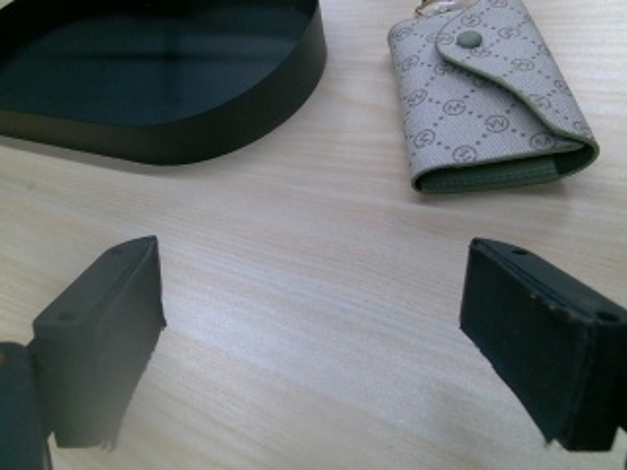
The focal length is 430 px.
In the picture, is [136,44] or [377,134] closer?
[377,134]

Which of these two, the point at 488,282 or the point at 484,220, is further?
the point at 484,220

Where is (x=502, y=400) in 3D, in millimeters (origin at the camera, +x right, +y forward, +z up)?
(58, 137, -51)

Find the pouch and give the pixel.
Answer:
[486,89]

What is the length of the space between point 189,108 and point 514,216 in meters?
0.182

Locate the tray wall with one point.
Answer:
(153, 138)

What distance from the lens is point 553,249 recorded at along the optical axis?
161 millimetres

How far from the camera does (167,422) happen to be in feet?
0.490

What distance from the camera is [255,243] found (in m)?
0.186

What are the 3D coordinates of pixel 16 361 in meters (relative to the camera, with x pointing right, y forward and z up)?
(-0.043, 0.058, -0.019)

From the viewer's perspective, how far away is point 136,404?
15.5cm

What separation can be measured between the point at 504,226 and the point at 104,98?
252 mm

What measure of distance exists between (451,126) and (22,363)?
16.5cm

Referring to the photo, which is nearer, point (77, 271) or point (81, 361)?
point (81, 361)

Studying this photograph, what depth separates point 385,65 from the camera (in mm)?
236

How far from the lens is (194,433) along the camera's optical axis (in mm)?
145

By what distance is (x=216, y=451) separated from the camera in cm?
14.1

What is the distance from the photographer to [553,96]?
6.59 inches

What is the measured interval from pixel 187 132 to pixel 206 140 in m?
0.011
